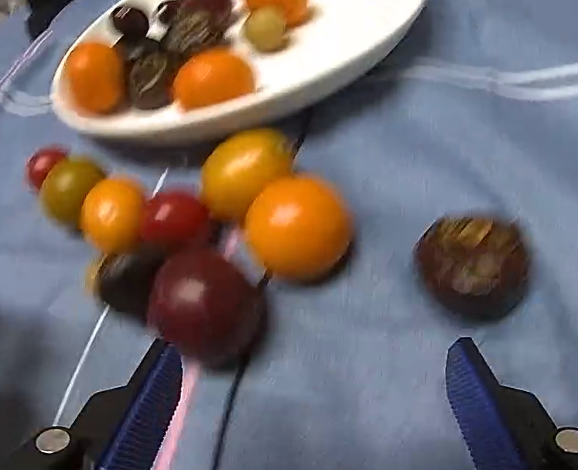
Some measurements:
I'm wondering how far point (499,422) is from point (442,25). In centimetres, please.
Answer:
About 25.0cm
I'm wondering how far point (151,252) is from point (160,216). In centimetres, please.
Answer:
About 2.2cm
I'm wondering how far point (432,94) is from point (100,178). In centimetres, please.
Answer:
About 16.9cm
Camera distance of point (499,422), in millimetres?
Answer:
About 78mm
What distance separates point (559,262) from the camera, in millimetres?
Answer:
About 151mm
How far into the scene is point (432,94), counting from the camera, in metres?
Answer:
About 0.223m
